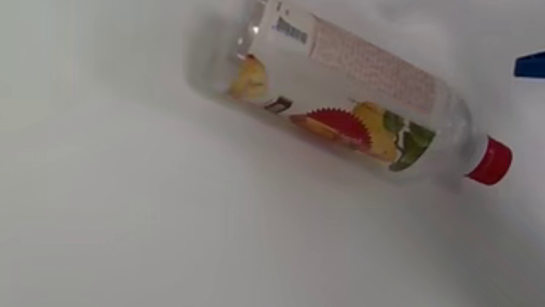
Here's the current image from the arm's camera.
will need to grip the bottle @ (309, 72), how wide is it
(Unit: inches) 2.6
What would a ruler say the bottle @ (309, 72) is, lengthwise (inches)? 8.2
